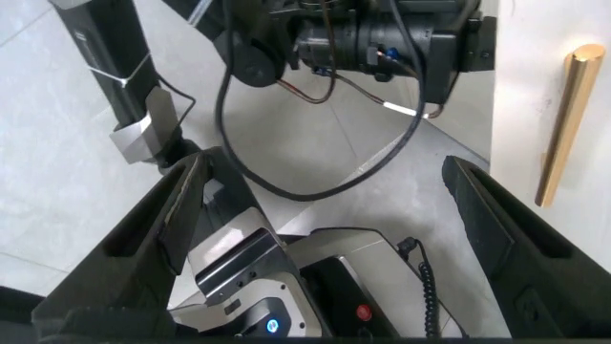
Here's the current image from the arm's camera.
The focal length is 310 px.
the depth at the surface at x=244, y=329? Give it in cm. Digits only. 54.9
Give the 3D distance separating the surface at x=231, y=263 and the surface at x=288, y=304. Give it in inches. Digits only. 5.5
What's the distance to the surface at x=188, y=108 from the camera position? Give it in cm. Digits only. 84.9
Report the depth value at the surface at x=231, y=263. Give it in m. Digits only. 0.609
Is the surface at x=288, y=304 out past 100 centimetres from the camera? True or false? false
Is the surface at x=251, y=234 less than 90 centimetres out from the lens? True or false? true
